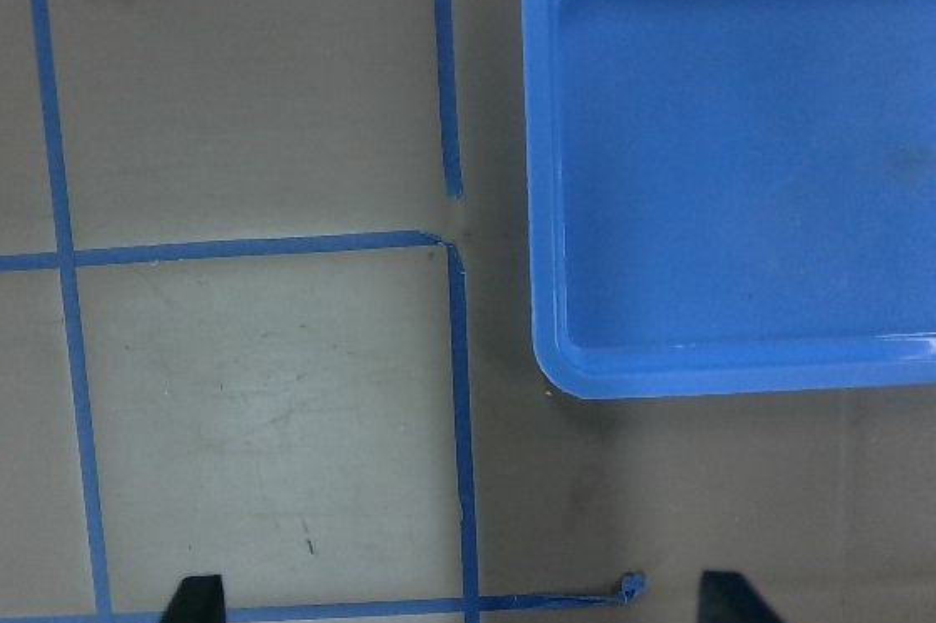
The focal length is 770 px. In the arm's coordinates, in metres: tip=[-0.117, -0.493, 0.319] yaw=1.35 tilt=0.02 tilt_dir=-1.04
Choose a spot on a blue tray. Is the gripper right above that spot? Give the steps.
Blue tray: pixel (729, 74)
Where the gripper would land: (435, 330)
Gap right in the picture ≈ 0.175 m
Gap up in the picture ≈ 0.155 m
Picture right, in the arm's axes = (cos(yaw), sin(yaw)) = (cos(1.35), sin(1.35)) = (0.219, 0.976)
Picture up, in the arm's axes = (-sin(yaw), cos(yaw)) = (-0.976, 0.219)
Move = gap right × picture right + gap up × picture up = 0.175 × (0.219, 0.976) + 0.155 × (-0.976, 0.219) = (-0.113, 0.205) m
New position = tip + move = (-0.117, -0.493) + (-0.113, 0.205) = (-0.230, -0.288) m
Length of the move = √((-0.113)² + 0.205²) = 0.234 m
Lined up (within 0.02 m)? 0.234 ≥ 0.02, so no
